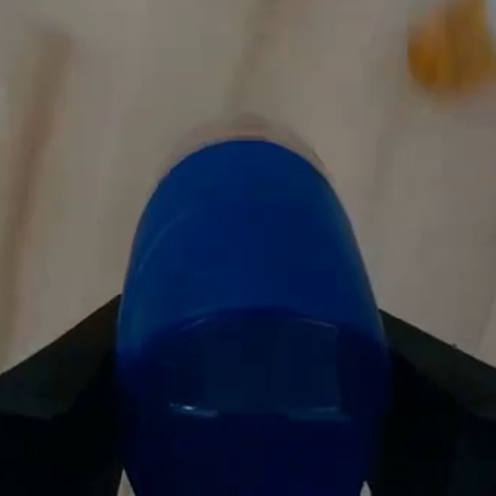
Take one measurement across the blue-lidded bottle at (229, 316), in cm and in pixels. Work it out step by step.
True span ≈ 4.0 cm
Edge pixels: (120, 316), (378, 316)
Span in the image = 378 - 120 = 258 px
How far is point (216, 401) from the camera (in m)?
0.069
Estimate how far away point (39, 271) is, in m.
0.213
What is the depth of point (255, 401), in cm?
6.9
